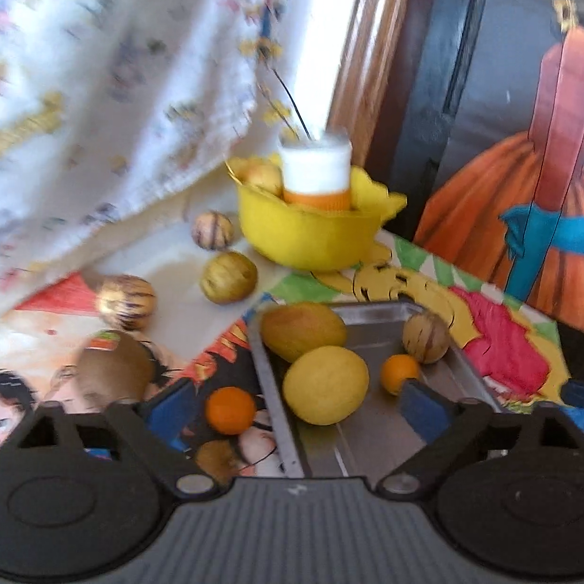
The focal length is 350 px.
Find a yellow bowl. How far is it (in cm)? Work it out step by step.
Pixel: (307, 238)
Opposite edges: (239, 212), (384, 222)
Size in pixels = √((384 − 239)² + (222 − 212)²) = 145 px
True size ≈ 16.6 cm
Distance from the camera = focal length × true size ÷ size in pixels = 350 × 16.6 ÷ 145 = 40.1 cm
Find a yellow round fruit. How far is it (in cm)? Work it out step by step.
Pixel: (325, 386)
Opposite edges: (291, 409), (363, 359)
Size in pixels = √((363 − 291)² + (409 − 359)²) = 88 px
True size ≈ 6.2 cm
Distance from the camera = focal length × true size ÷ size in pixels = 350 × 6.2 ÷ 88 = 24.7 cm
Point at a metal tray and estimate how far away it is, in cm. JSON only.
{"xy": [375, 439], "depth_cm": 24.6}
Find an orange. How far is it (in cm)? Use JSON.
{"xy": [230, 407], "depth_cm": 22.2}
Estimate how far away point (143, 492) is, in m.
0.054
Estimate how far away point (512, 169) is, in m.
0.584
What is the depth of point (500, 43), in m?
0.468
